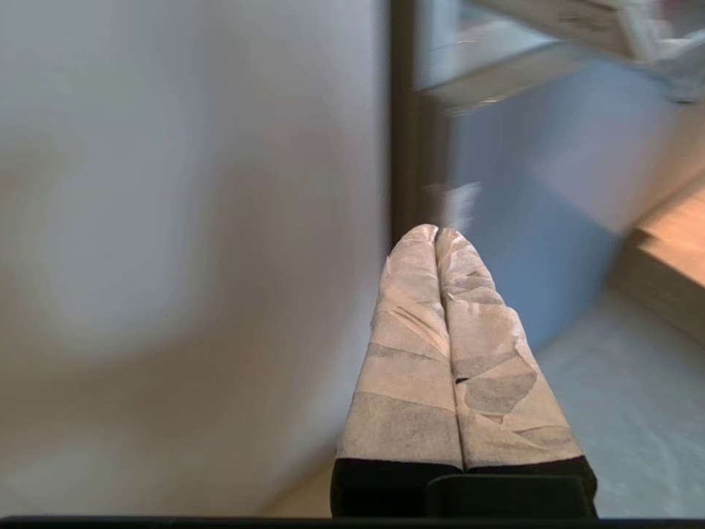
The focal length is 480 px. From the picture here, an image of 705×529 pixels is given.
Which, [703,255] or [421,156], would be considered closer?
[421,156]

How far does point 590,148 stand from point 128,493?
2.690ft

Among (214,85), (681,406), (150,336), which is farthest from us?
(681,406)

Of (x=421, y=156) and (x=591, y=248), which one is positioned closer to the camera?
(x=421, y=156)

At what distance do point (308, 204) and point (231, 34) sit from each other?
0.201 m

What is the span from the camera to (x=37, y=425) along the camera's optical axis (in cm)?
51.1

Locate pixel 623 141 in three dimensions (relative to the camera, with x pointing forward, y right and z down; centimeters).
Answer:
(77.0, 44.8, -20.5)

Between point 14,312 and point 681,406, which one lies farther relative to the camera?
point 681,406

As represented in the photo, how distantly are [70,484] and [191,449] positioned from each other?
14.7 cm

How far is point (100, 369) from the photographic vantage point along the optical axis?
516mm

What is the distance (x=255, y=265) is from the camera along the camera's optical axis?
22.00 inches

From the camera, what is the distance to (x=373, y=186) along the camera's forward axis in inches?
23.67

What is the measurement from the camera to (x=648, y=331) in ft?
3.959

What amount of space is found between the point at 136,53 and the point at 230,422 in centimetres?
52.0

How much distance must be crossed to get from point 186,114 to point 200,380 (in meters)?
0.344

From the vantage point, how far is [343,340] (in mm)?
768

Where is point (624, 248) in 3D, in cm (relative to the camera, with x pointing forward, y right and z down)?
(140.7, 82.3, -5.0)

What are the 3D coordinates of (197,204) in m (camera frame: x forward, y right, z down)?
(0.468, -0.146, -0.057)

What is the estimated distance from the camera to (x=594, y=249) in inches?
39.29

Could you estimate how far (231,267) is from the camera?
1.773 feet

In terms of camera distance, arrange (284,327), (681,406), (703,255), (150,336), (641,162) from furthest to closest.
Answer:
(703,255), (681,406), (641,162), (284,327), (150,336)

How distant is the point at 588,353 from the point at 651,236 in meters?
0.528

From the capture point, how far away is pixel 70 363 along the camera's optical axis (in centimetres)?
49.0
